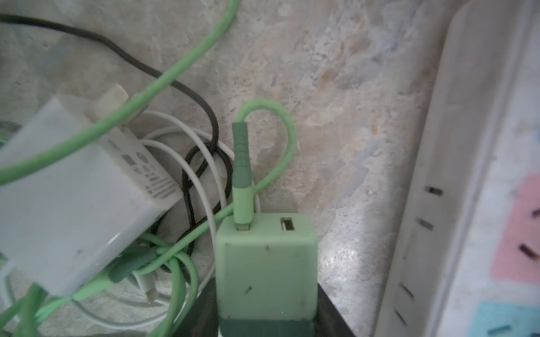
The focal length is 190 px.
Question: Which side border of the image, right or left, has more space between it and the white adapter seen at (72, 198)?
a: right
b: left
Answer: a

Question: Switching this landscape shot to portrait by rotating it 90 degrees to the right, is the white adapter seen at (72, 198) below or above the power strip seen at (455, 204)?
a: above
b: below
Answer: a

